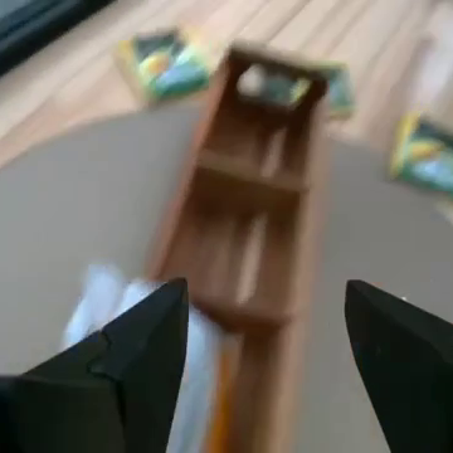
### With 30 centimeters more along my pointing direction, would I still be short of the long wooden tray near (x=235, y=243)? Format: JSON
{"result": false}

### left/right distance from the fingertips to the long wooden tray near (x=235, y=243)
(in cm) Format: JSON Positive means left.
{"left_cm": 0.8}

